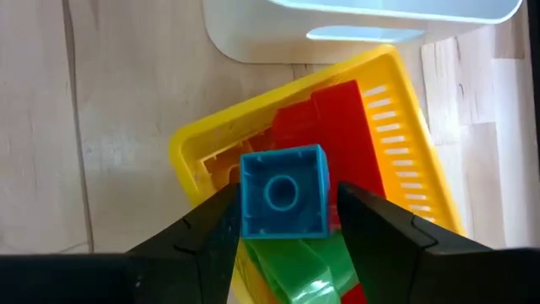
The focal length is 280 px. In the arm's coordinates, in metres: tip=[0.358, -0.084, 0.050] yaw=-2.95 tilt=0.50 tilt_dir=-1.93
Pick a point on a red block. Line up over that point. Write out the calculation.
Red block: at (325, 121)
Spot straight below the gripper: (295, 197)
Error right in the image ≈ 0.012 m
Error up in the image ≈ 0.031 m
Image right, in the arm's axes = (cos(yaw), sin(yaw)) = (cos(-2.95), sin(-2.95)) = (-0.982, -0.190)
Image up, in the arm's axes = (-sin(yaw), cos(yaw)) = (0.190, -0.982)
Move = error right × image right + error up × image up = 0.012 × (-0.982, -0.190) + 0.031 × (0.190, -0.982) = (-0.006, -0.033) m
Goal = tip + move = (0.358, -0.084) + (-0.006, -0.033) = (0.352, -0.117) m
Distance to move = √((-0.006)² + (-0.033)²) = 0.034 m
Lined up before moving (within 0.02 m)? 0.034 ≥ 0.02, so no
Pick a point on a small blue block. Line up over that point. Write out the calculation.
Small blue block: at (283, 174)
Spot straight below the gripper: (295, 197)
Error right in the image ≈ -0.006 m
Error up in the image ≈ 0.009 m
Image right, in the arm's axes = (cos(yaw), sin(yaw)) = (cos(-2.95), sin(-2.95)) = (-0.982, -0.190)
Image up, in the arm's axes = (-sin(yaw), cos(yaw)) = (0.190, -0.982)
Move = error right × image right + error up × image up = -0.006 × (-0.982, -0.190) + 0.009 × (0.190, -0.982) = (0.008, -0.008) m
Goal = tip + move = (0.358, -0.084) + (0.008, -0.008) = (0.366, -0.092) m
Distance to move = √(0.008² + (-0.008)²) = 0.011 m
Lined up before moving (within 0.02 m)? 0.011 < 0.02, so yes
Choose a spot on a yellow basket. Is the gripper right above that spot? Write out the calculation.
Yellow basket: at (229, 134)
Spot straight below the gripper: (295, 197)
Error right in the image ≈ -0.024 m
Error up in the image ≈ 0.026 m
Image right, in the arm's axes = (cos(yaw), sin(yaw)) = (cos(-2.95), sin(-2.95)) = (-0.982, -0.190)
Image up, in the arm's axes = (-sin(yaw), cos(yaw)) = (0.190, -0.982)
Move = error right × image right + error up × image up = -0.024 × (-0.982, -0.190) + 0.026 × (0.190, -0.982) = (0.029, -0.021) m
Goal = tip + move = (0.358, -0.084) + (0.029, -0.021) = (0.387, -0.105) m
Distance to move = √(0.029² + (-0.021)²) = 0.036 m
Lined up (within 0.02 m)? 0.036 ≥ 0.02, so no
